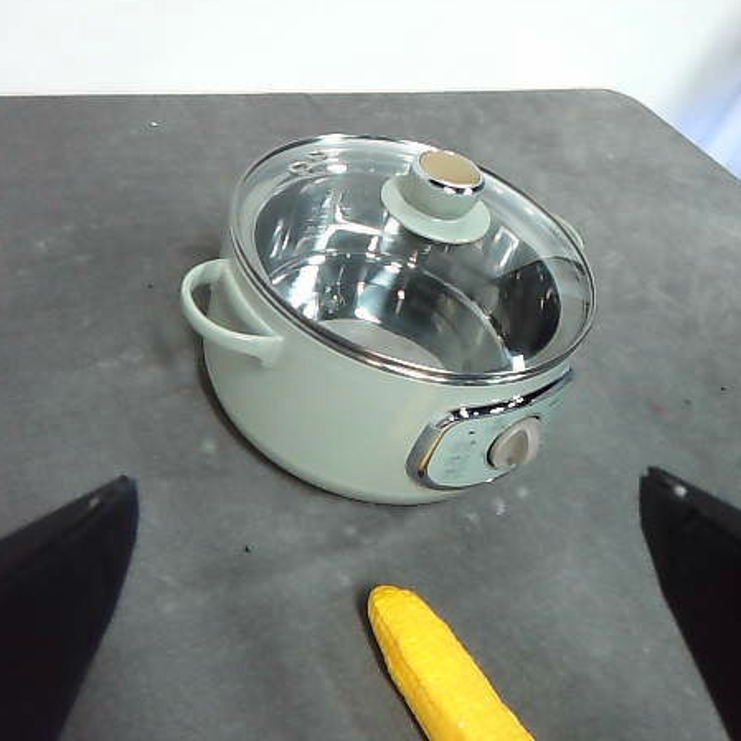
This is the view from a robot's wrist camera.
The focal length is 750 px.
If paint floods the photo upward from the bottom, does the lid stay clear of it longer than the yellow corn? -> yes
When painting this scene from back to front, would the lid be painted after the yellow corn? -> no
If they were matching objects, which would take up fewer pixels in this wrist-camera shot, the lid or the yellow corn? -> the lid
